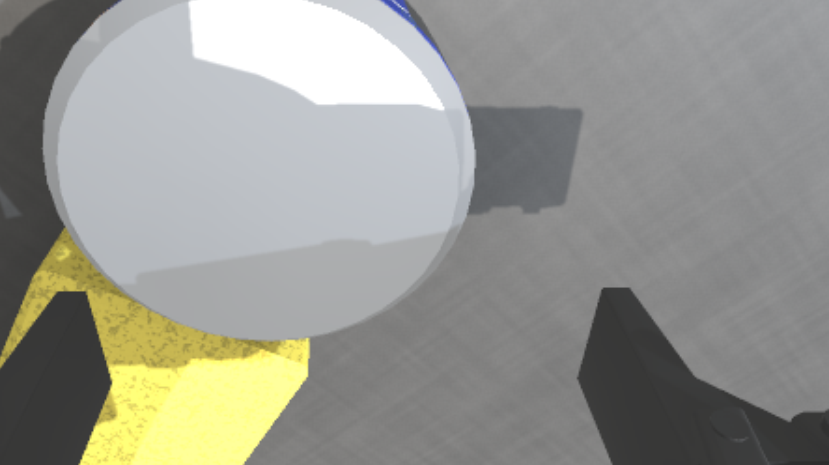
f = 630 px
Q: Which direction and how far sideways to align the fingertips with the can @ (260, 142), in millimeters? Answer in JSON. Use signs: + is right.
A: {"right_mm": -16}
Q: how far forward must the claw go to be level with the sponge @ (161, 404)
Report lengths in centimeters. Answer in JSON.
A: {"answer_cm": 2.6}
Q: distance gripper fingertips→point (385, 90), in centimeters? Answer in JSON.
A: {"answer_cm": 4.5}
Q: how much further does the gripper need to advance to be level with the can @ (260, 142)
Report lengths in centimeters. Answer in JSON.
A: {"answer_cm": 2.3}
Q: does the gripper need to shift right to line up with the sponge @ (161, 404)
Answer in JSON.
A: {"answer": false}
